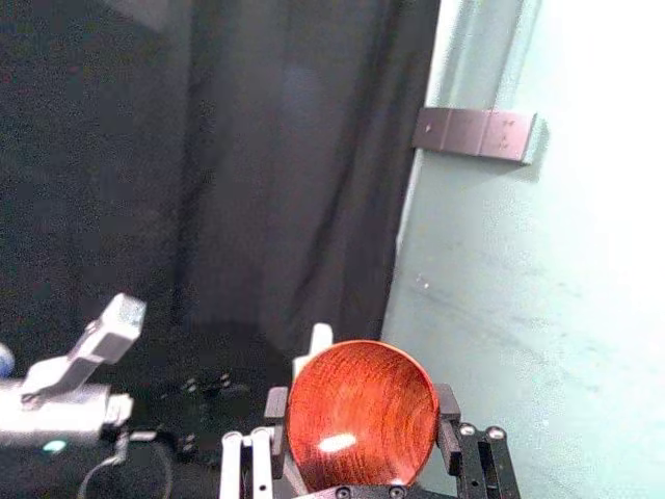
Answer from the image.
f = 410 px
(1) the depth at the point at 200,285 in centimetres? Answer in JSON.
Solution: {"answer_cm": 84.4}
(2) As seen in the photo, which lies farther from the camera: the point at 502,341 or the point at 257,280? Answer in JSON.
Solution: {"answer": "point at 257,280"}
(3) Which sits further from the lens, the point at 274,89 or the point at 627,71? Answer in JSON.
Solution: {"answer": "point at 274,89"}
(4) does the point at 175,346 exceed 48 cm in distance from the camera
Answer in JSON.
Solution: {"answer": true}
(5) distance the point at 274,89 and the point at 627,71
Use centimetres. Answer in JSON.
Solution: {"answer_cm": 58.4}
